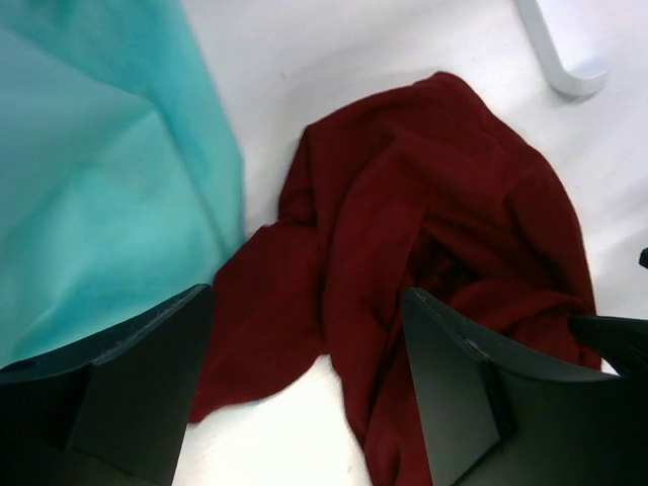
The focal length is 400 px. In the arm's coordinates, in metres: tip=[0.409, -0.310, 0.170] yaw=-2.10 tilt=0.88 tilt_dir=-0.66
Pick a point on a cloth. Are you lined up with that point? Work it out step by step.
Cloth: pixel (412, 189)
Spot straight below the gripper: (287, 273)
Gap right in the image: about 0.087 m
Gap up in the image: about 0.058 m
Image right, in the arm's axes = (cos(yaw), sin(yaw)) = (cos(-2.10), sin(-2.10)) = (-0.505, -0.863)
Image up, in the arm's axes = (-sin(yaw), cos(yaw)) = (0.863, -0.505)
Move = gap right * image right + gap up * image up = 0.087 * (-0.505, -0.863) + 0.058 * (0.863, -0.505) = (0.006, -0.104) m
Target = tip + move = (0.409, -0.310) + (0.006, -0.104) = (0.415, -0.414) m
Distance to move = sqrt(0.006^2 + (-0.104)^2) = 0.104 m
Lined up (within 0.02 m)? 0.104 >= 0.02, so no
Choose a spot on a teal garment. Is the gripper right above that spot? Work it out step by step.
Teal garment: pixel (123, 186)
Spot straight below the gripper: (287, 273)
Gap right in the image: about -0.100 m
Gap up in the image: about 0.054 m
Image right, in the arm's axes = (cos(yaw), sin(yaw)) = (cos(-2.10), sin(-2.10)) = (-0.505, -0.863)
Image up, in the arm's axes = (-sin(yaw), cos(yaw)) = (0.863, -0.505)
Move = gap right * image right + gap up * image up = -0.100 * (-0.505, -0.863) + 0.054 * (0.863, -0.505) = (0.097, 0.059) m
Target = tip + move = (0.409, -0.310) + (0.097, 0.059) = (0.506, -0.251) m
Distance to move = sqrt(0.097^2 + 0.059^2) = 0.114 m
Lined up (within 0.02 m)? 0.114 >= 0.02, so no
